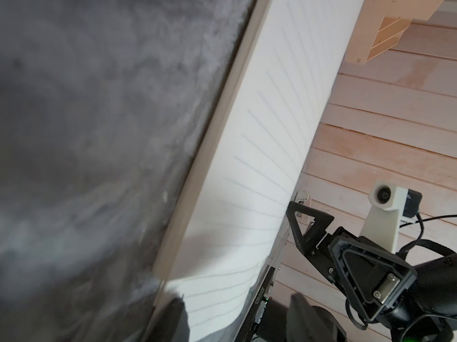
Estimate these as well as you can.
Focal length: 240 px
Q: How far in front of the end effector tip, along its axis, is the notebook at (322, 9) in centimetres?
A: 8.2
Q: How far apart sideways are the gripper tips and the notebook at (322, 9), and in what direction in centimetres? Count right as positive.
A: +4.4
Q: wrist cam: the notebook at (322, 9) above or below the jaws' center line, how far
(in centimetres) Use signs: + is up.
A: +10.3
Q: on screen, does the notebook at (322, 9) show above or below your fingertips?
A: above
